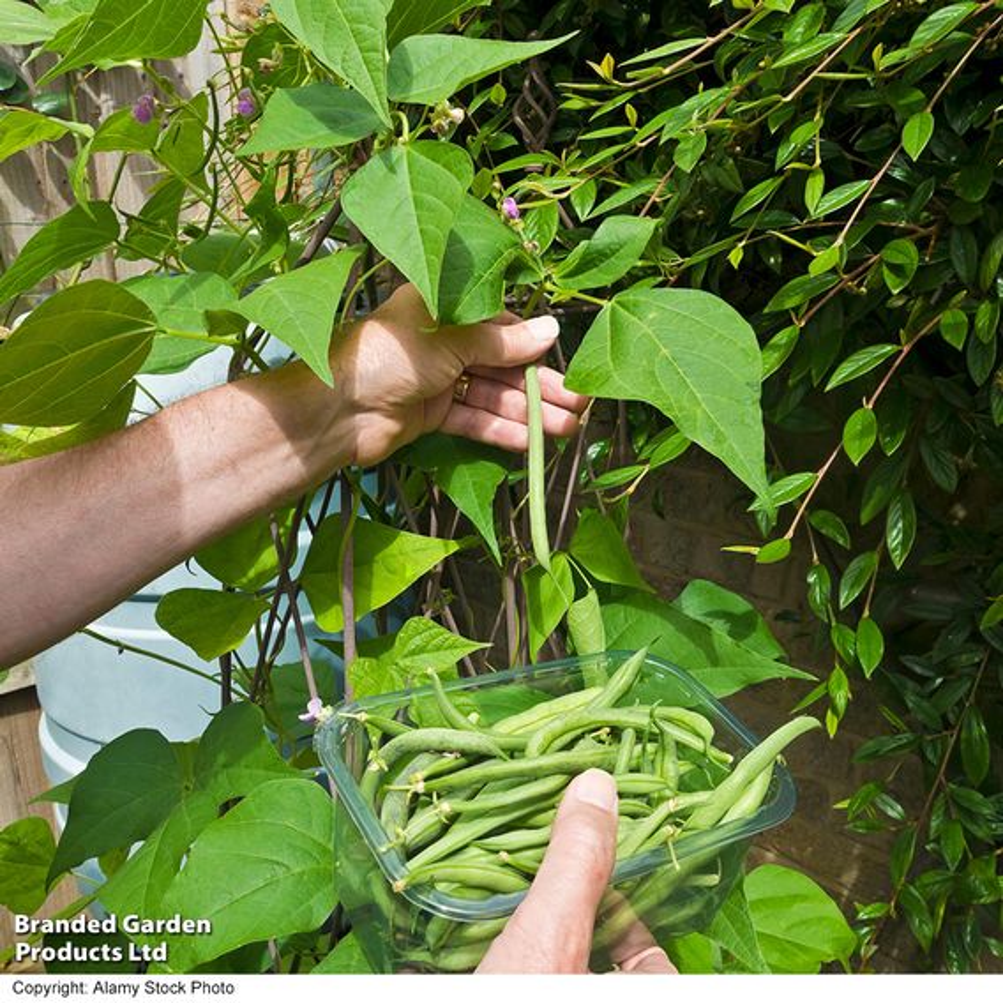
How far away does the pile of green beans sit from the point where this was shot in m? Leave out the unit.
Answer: 0.661
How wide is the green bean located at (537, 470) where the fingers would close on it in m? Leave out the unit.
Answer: 0.008
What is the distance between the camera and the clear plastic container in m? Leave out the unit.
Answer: 0.639
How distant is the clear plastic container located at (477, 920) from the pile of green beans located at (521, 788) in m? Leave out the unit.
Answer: 0.058
